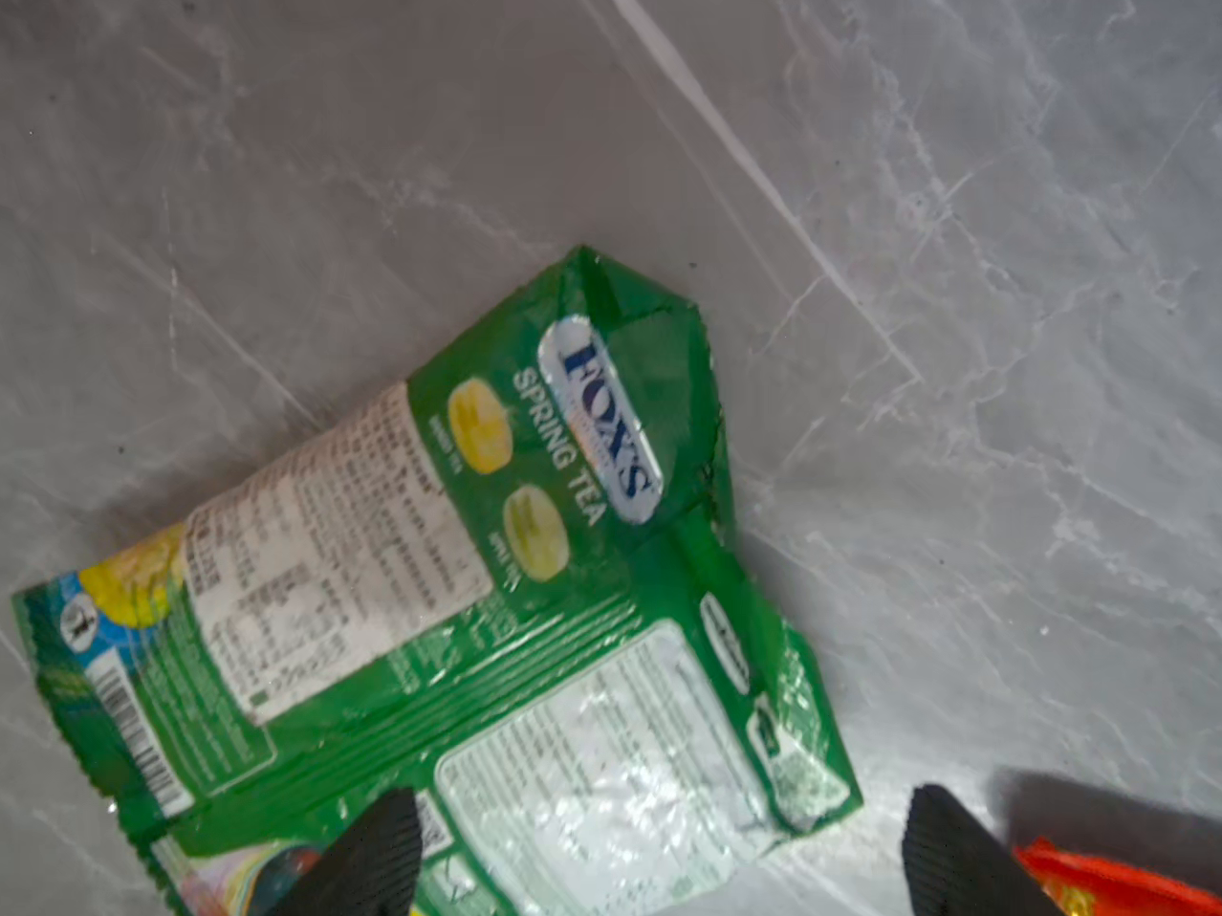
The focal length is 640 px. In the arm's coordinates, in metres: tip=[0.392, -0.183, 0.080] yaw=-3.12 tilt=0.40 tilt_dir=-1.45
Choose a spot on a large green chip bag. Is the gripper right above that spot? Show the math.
Large green chip bag: at (461, 610)
Going straight down, the gripper lands at: (667, 701)
Gap right in the picture ≈ -0.043 m
Gap up in the picture ≈ 0.019 m
Picture right, in the arm's axes = (cos(yaw), sin(yaw)) = (cos(-3.12), sin(-3.12)) = (-1.000, -0.022)
Picture up, in the arm's axes = (-sin(yaw), cos(yaw)) = (0.022, -1.000)
Move = gap right · picture right + gap up · picture up = -0.043 · (-1.000, -0.022) + 0.019 · (0.022, -1.000) = (0.043, -0.018) m
New position = tip + move = (0.392, -0.183) + (0.043, -0.018) = (0.435, -0.201) m
Distance to move = √(0.043² + (-0.018)²) = 0.047 m
Lined up (within 0.02 m)? 0.047 ≥ 0.02, so no
